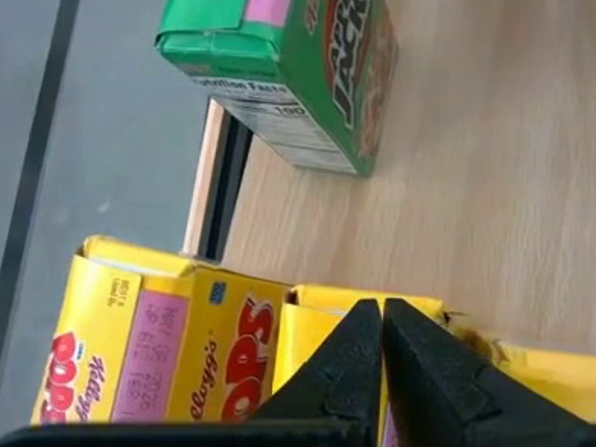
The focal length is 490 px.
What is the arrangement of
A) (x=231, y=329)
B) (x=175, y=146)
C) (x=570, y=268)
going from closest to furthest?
(x=231, y=329) < (x=570, y=268) < (x=175, y=146)

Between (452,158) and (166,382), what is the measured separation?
0.544 feet

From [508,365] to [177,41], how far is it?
0.122 m

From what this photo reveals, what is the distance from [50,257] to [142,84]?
1.799ft

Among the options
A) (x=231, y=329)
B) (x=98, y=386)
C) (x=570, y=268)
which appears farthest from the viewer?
(x=570, y=268)

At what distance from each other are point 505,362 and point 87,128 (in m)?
1.530

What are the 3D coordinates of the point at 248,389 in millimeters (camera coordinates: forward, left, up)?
(167, 16, -56)

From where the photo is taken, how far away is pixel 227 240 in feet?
0.954

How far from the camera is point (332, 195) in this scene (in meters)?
0.248

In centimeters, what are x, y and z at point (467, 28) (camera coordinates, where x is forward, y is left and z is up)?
(24.0, -8.5, 9.7)

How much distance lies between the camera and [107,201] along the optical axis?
139.2 centimetres

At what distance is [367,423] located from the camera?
57 millimetres

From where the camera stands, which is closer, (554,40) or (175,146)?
(554,40)

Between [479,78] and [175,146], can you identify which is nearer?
[479,78]

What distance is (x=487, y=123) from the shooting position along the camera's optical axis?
0.229 metres

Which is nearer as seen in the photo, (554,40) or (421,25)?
(554,40)

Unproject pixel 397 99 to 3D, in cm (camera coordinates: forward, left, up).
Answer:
(24.6, -5.0, 6.2)

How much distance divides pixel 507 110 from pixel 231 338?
0.166 metres

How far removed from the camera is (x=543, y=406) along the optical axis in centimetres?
5.8

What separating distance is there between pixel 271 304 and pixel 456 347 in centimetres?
10.1

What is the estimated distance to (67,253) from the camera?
4.632 ft

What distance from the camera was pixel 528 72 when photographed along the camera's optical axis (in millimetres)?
227

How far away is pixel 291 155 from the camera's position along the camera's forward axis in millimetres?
234
